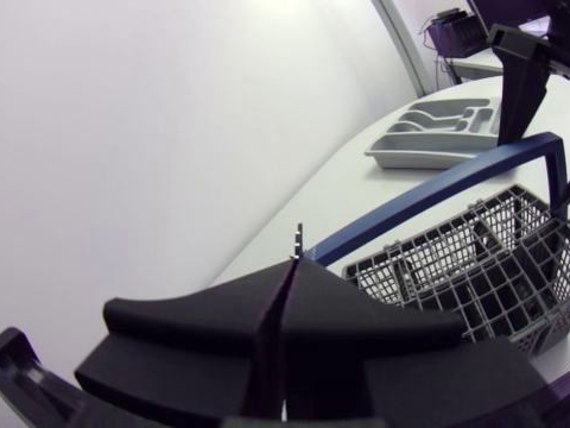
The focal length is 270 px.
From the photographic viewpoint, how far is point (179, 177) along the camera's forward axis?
2.032ft

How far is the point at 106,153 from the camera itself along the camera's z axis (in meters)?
0.507

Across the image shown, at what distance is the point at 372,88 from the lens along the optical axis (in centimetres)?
101.0

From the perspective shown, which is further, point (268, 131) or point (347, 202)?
point (268, 131)

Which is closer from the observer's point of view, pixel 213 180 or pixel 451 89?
pixel 213 180

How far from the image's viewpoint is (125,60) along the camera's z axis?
1.625 ft

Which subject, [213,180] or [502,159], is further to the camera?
[213,180]

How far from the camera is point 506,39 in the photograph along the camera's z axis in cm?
10.6

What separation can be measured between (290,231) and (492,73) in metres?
1.048

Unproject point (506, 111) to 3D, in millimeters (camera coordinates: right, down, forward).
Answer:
(141, -64, 119)

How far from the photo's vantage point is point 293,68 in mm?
786

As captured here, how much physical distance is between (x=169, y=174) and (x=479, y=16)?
1331 millimetres

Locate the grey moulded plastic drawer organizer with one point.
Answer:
[406, 151]

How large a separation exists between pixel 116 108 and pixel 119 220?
10.17 inches

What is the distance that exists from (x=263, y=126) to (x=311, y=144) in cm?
18.7

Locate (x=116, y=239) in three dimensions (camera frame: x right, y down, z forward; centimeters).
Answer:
(-39.0, 6.5, 53.6)

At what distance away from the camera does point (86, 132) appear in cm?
47.0

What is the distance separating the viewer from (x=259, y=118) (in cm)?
73.2
